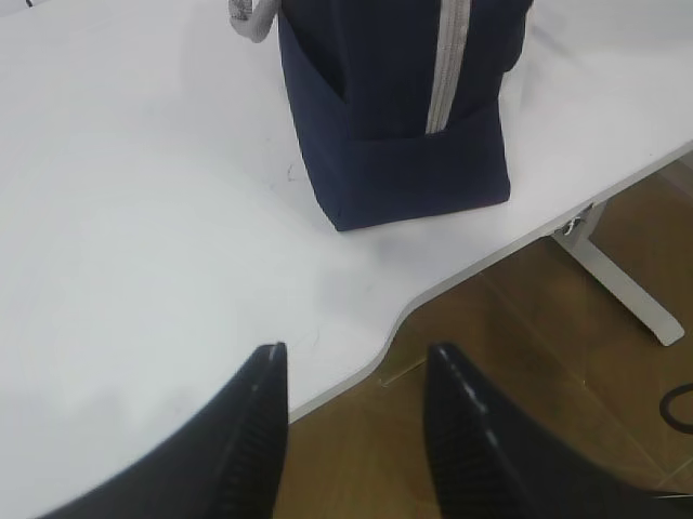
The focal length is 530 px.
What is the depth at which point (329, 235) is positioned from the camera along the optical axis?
0.41m

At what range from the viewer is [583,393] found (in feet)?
3.49

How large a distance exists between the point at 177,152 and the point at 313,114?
174 millimetres

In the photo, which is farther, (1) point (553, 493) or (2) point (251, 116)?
(2) point (251, 116)

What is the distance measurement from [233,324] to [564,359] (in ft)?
3.04

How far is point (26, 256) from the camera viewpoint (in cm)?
41.6

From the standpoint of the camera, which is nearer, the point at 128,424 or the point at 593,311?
the point at 128,424

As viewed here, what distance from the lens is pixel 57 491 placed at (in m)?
0.31

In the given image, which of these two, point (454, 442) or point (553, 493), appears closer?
point (553, 493)

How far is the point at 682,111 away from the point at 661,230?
0.94m

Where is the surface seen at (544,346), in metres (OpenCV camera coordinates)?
(0.416, 0.220, 1.125)

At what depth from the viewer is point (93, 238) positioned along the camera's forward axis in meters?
0.42

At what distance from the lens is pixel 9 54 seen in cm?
58.6

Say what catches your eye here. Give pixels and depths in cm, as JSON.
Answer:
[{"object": "white table leg", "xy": [618, 287], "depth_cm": 115.8}]

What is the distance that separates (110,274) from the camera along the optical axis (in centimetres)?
40.0

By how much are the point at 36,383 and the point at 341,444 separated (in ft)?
2.53

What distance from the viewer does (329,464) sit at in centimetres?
101.6

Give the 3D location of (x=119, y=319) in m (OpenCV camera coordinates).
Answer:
(-0.159, 0.054, 0.376)
